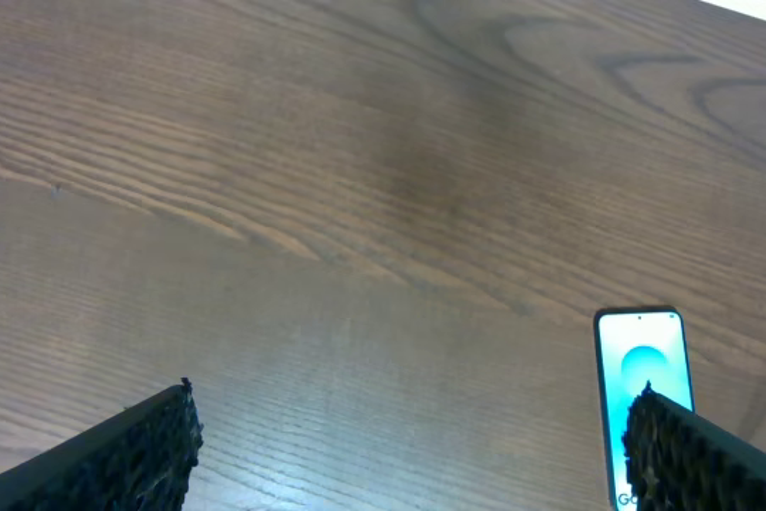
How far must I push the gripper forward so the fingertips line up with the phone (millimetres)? Around 242 millimeters forward.
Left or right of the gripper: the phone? Right, judging by the image.
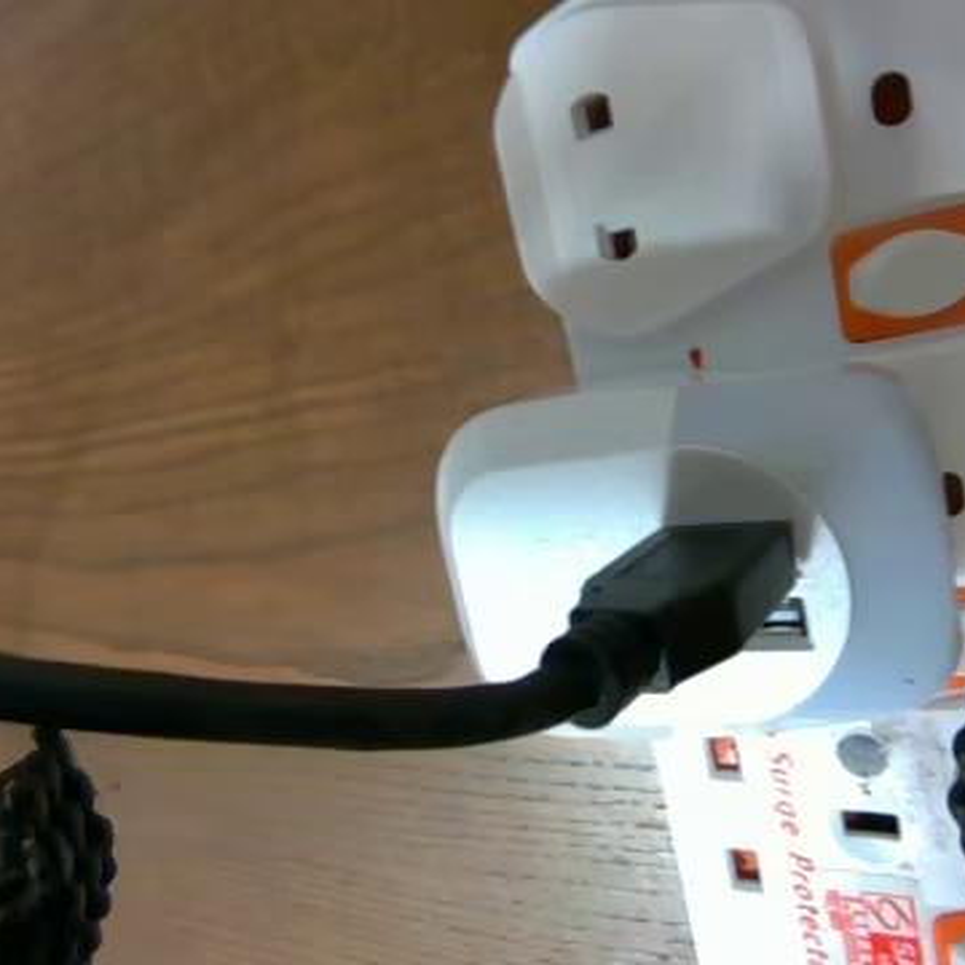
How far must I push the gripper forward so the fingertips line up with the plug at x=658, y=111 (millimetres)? Around 66 millimeters forward.
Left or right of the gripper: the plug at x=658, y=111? Right, judging by the image.
